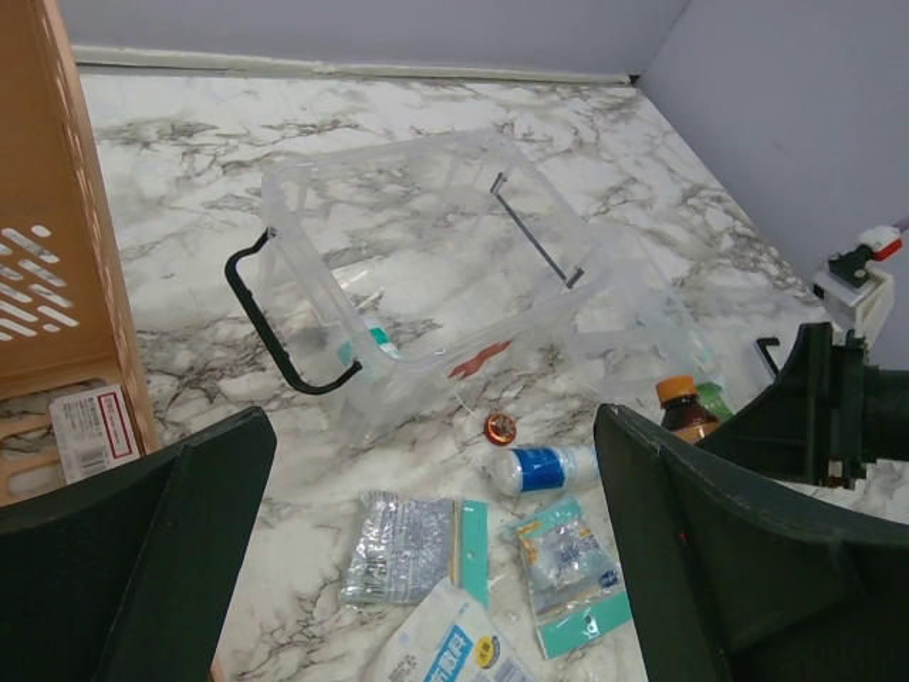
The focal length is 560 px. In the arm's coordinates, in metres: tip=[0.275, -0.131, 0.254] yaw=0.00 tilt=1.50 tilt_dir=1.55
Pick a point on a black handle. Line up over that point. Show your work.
Black handle: at (270, 334)
Going straight down, the gripper lands at: (309, 599)
Gap right in the image: about -0.052 m
Gap up in the image: about 0.125 m
Image right, in the arm's axes = (cos(yaw), sin(yaw)) = (cos(0.00), sin(0.00)) = (1.000, 0.000)
Image up, in the arm's axes = (-sin(yaw), cos(yaw)) = (0.000, 1.000)
Move = gap right * image right + gap up * image up = -0.052 * (1.000, 0.000) + 0.125 * (0.000, 1.000) = (-0.052, 0.125) m
Goal = tip + move = (0.275, -0.131) + (-0.052, 0.125) = (0.223, -0.006) m
Distance to move = sqrt((-0.052)^2 + 0.125^2) = 0.135 m
Already lined up (within 0.02 m)? 0.135 >= 0.02, so no
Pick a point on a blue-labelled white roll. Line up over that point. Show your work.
Blue-labelled white roll: at (547, 468)
Going straight down, the gripper lands at: (309, 599)
Gap right in the image: about 0.153 m
Gap up in the image: about 0.093 m
Image right, in the arm's axes = (cos(yaw), sin(yaw)) = (cos(0.00), sin(0.00)) = (1.000, 0.000)
Image up, in the arm's axes = (-sin(yaw), cos(yaw)) = (0.000, 1.000)
Move = gap right * image right + gap up * image up = 0.153 * (1.000, 0.000) + 0.093 * (0.000, 1.000) = (0.153, 0.093) m
Goal = tip + move = (0.275, -0.131) + (0.153, 0.093) = (0.428, -0.038) m
Distance to move = sqrt(0.153^2 + 0.093^2) = 0.179 m
Already lined up (within 0.02 m)? 0.179 >= 0.02, so no
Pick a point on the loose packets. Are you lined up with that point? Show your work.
Loose packets: at (405, 547)
Going straight down, the gripper lands at: (309, 599)
Gap right in the image: about 0.055 m
Gap up in the image: about 0.032 m
Image right, in the arm's axes = (cos(yaw), sin(yaw)) = (cos(0.00), sin(0.00)) = (1.000, 0.000)
Image up, in the arm's axes = (-sin(yaw), cos(yaw)) = (0.000, 1.000)
Move = gap right * image right + gap up * image up = 0.055 * (1.000, 0.000) + 0.032 * (0.000, 1.000) = (0.055, 0.032) m
Goal = tip + move = (0.275, -0.131) + (0.055, 0.032) = (0.330, -0.099) m
Distance to move = sqrt(0.055^2 + 0.032^2) = 0.064 m
Lined up (within 0.02 m)? 0.064 >= 0.02, so no
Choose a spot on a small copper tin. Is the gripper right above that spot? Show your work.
Small copper tin: at (500, 426)
Going straight down, the gripper lands at: (309, 599)
Gap right in the image: about 0.128 m
Gap up in the image: about 0.134 m
Image right, in the arm's axes = (cos(yaw), sin(yaw)) = (cos(0.00), sin(0.00)) = (1.000, 0.000)
Image up, in the arm's axes = (-sin(yaw), cos(yaw)) = (0.000, 1.000)
Move = gap right * image right + gap up * image up = 0.128 * (1.000, 0.000) + 0.134 * (0.000, 1.000) = (0.128, 0.134) m
Goal = tip + move = (0.275, -0.131) + (0.128, 0.134) = (0.403, 0.003) m
Distance to move = sqrt(0.128^2 + 0.134^2) = 0.185 m
Lined up (within 0.02 m)? 0.185 >= 0.02, so no
